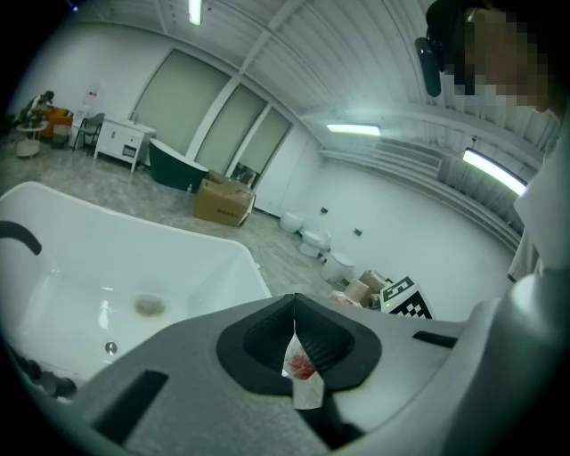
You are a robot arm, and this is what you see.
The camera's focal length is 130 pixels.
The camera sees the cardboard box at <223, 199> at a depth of 1850 mm.
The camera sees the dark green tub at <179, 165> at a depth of 1869 mm.
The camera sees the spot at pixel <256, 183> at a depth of 3544 mm.
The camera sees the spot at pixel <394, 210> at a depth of 2392 mm.
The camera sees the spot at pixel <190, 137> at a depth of 2238 mm.
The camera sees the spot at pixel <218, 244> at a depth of 739 mm.
